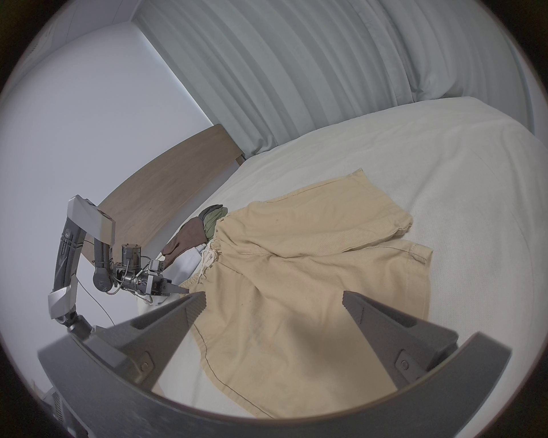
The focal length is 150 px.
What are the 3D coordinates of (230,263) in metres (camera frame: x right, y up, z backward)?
(-0.086, -0.087, -0.287)

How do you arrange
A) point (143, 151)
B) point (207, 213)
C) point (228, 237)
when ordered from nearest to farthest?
point (228, 237)
point (207, 213)
point (143, 151)

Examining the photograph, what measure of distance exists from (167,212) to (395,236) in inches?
44.22

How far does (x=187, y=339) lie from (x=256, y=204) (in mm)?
384

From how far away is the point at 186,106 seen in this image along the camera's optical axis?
3.407 ft

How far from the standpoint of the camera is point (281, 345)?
0.156 m

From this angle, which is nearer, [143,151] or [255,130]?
[143,151]

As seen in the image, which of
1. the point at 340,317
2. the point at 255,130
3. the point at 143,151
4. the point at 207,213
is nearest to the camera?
the point at 340,317

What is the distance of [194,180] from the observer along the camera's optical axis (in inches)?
40.74

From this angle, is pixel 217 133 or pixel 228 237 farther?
pixel 217 133

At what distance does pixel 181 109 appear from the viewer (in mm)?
1008

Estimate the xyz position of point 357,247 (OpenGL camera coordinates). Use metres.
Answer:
(0.109, -0.036, -0.175)

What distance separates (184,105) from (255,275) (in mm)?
1598

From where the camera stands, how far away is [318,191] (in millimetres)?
360

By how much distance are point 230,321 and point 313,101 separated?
1240 mm

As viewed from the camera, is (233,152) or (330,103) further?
(233,152)

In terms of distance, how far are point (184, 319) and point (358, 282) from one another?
0.173 metres

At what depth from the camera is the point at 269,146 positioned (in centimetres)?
125.0

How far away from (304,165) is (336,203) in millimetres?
332

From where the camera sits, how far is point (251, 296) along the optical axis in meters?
0.215

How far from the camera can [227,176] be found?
126.2cm

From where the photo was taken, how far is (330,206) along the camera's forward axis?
0.919ft

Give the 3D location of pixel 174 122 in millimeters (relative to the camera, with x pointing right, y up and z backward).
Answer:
(-840, 831, -974)
